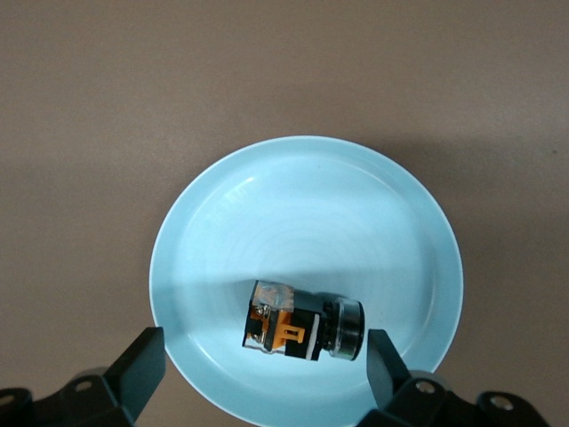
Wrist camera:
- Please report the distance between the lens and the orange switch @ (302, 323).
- About 0.193 m
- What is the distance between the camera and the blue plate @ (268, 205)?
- About 0.211 m
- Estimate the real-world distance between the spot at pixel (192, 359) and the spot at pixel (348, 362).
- About 0.102 m
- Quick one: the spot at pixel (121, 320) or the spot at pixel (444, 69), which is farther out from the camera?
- The spot at pixel (121, 320)
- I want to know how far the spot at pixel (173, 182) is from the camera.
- About 0.216 m
